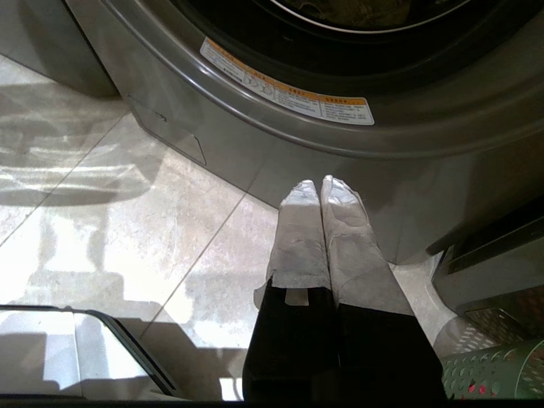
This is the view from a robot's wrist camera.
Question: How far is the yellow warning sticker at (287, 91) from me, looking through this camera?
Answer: 45.0cm

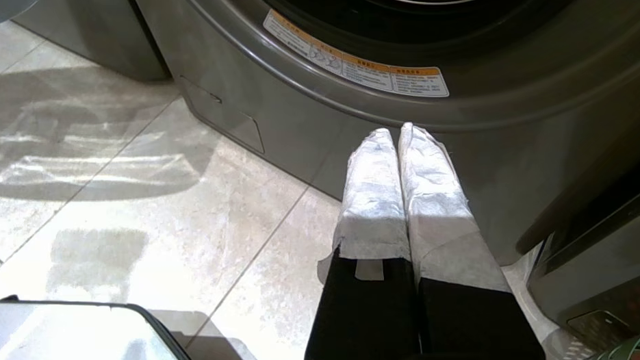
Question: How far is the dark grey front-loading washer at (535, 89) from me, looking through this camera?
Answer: 38.7cm

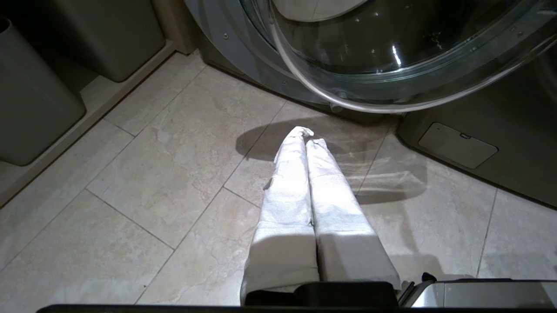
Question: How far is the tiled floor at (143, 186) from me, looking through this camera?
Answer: 81.7cm

